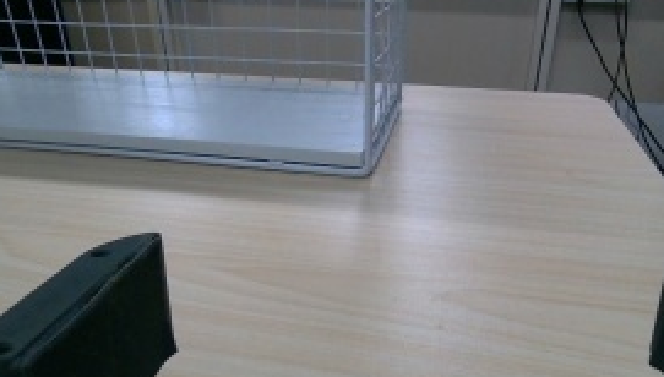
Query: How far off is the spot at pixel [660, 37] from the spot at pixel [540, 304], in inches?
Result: 62
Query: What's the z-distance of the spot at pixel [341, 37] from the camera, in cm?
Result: 165
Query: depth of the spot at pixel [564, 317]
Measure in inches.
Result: 8
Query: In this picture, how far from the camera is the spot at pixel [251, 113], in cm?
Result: 42
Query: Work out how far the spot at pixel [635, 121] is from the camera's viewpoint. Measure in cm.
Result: 146
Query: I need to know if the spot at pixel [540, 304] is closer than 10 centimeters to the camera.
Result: No
